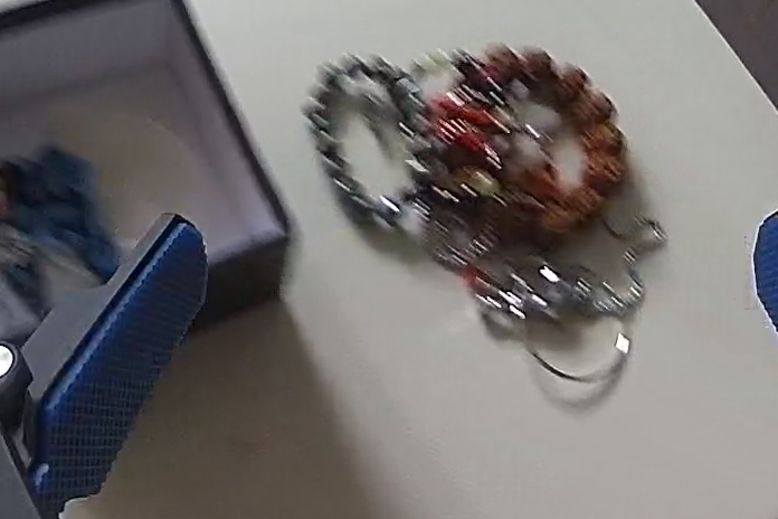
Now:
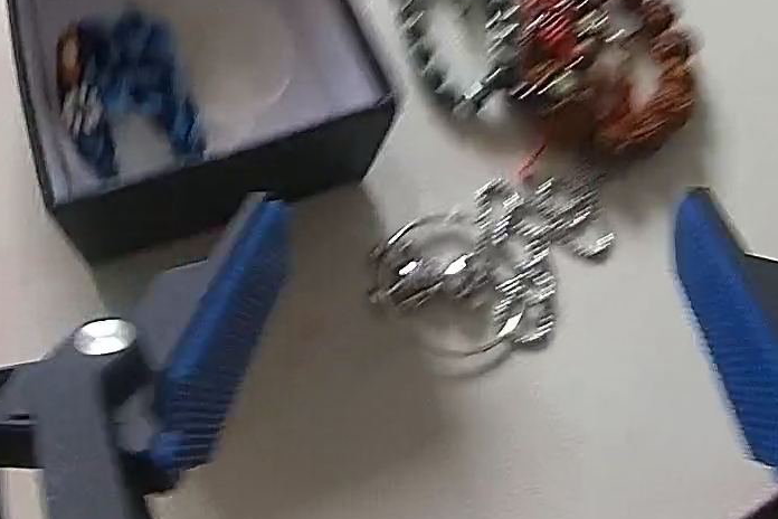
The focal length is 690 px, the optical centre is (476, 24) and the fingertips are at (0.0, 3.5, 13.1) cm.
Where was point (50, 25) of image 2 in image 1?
out of view
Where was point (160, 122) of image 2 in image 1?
[80, 254]
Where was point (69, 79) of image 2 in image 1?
out of view
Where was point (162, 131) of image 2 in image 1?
[82, 262]
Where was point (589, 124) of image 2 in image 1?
[513, 216]
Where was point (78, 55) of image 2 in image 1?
[2, 191]
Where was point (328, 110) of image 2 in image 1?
[243, 237]
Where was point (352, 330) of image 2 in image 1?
[284, 440]
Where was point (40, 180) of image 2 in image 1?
out of view
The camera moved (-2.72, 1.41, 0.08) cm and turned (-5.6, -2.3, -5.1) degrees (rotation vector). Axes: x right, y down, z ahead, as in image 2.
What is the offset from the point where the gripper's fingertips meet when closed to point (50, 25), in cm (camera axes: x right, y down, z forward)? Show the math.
Match in image 1: out of view, so can't triangulate
Depth by eye ≈ 22.4 cm
Right of the camera ≈ -16.1 cm
Down from the camera ≈ 0.0 cm
From the fingertips = (right, down, depth) - fingertips = (-16.1, 0.0, 22.4) - (0.0, 3.5, 13.1) = (-16.1, -3.5, 9.3) cm
Would the fingertips close on that exact spot? no
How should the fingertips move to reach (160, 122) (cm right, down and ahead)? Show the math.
Match in image 1: (80, 254)
Lens distortion: too large to triangulate
Depth by eye ≈ 21.1 cm
Right of the camera ≈ -10.5 cm
Down from the camera ≈ 3.3 cm
From the fingertips = (right, down, depth) - fingertips = (-10.5, 3.3, 21.1) - (0.0, 3.5, 13.1) = (-10.5, -0.2, 8.0) cm
Would the fingertips close on that exact spot? no
